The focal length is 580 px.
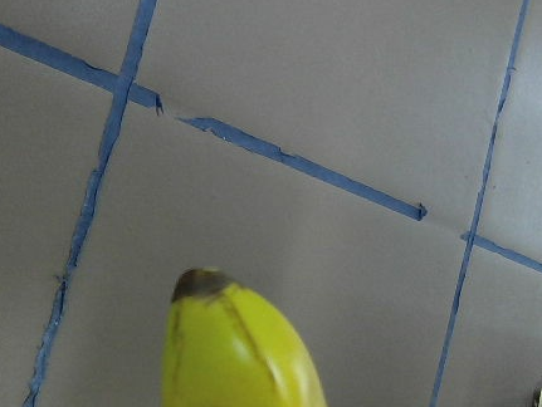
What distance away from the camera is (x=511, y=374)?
67.4 cm

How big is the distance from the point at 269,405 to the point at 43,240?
0.206 m

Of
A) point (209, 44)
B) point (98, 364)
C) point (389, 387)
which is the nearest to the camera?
point (98, 364)

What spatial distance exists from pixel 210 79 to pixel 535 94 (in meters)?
0.431

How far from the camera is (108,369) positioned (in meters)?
0.333

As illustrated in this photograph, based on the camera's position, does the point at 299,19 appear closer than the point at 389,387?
Yes

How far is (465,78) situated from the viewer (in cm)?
55.2

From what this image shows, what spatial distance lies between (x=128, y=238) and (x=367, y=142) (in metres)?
0.219

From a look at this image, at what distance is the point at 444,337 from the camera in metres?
0.573

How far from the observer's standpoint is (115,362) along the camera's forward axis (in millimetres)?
335

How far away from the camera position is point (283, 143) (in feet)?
1.334

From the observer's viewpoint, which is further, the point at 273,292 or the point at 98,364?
the point at 273,292

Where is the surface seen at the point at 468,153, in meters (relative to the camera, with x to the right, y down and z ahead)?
(0.186, -0.047, 0.567)

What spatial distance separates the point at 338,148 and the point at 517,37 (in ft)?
0.941

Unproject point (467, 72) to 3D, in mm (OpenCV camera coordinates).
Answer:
(181, -122, 553)

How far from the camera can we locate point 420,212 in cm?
52.5

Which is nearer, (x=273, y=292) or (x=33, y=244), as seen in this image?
(x=33, y=244)

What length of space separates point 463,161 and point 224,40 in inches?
11.66

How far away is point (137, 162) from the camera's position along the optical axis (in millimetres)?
332

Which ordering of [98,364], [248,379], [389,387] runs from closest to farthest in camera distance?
[248,379], [98,364], [389,387]

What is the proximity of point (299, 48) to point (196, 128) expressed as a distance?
10.4 cm

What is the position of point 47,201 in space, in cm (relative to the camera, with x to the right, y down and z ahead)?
(-11.7, -0.1, 29.8)

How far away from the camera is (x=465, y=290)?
1.939 ft
